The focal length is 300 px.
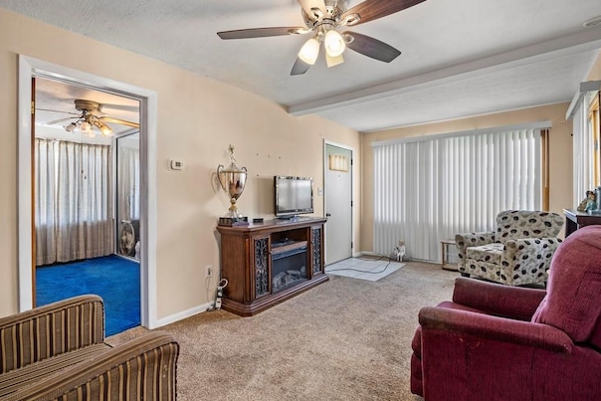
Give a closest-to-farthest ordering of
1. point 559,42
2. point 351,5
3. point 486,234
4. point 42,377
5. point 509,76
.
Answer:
point 42,377 < point 351,5 < point 559,42 < point 509,76 < point 486,234

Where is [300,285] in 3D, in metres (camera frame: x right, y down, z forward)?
(0.01, 1.05, 3.67)

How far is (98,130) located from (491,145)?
22.0ft

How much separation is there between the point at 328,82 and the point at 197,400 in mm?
3050

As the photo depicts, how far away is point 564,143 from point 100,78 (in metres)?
5.42

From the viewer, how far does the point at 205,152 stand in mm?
3142

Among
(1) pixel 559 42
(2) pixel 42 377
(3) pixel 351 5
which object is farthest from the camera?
(1) pixel 559 42

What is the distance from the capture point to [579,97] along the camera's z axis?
10.1 feet

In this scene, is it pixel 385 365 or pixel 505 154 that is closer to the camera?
pixel 385 365

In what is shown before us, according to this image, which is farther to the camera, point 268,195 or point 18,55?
point 268,195

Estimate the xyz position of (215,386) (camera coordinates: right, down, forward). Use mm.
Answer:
(-533, 1167, 1855)

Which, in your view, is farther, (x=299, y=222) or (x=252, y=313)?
(x=299, y=222)

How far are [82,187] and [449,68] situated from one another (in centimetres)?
594

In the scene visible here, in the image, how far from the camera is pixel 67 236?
5.15m

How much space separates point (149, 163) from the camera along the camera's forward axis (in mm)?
2675

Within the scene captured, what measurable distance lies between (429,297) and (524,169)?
2489mm

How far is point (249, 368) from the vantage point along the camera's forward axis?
2.04 meters

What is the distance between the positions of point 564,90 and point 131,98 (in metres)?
4.77

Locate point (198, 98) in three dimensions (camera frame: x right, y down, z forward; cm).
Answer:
(-106, -106, 309)

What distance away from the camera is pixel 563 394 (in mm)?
1195

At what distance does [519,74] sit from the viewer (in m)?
3.09

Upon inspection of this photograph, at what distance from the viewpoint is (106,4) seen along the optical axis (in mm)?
1923

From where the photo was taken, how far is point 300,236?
12.9 ft
